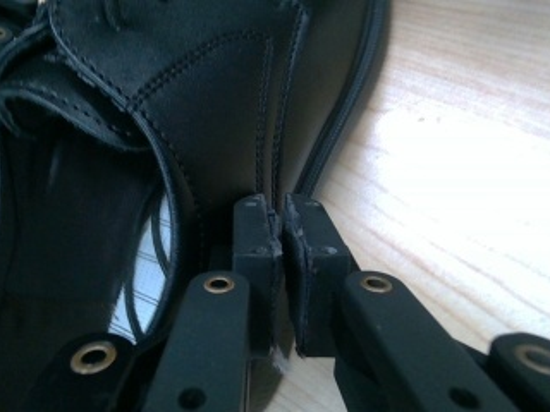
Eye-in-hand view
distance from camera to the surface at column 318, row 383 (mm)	141
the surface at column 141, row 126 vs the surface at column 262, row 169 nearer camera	surface at column 141, row 126
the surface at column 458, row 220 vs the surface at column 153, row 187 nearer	surface at column 458, row 220
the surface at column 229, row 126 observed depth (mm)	96
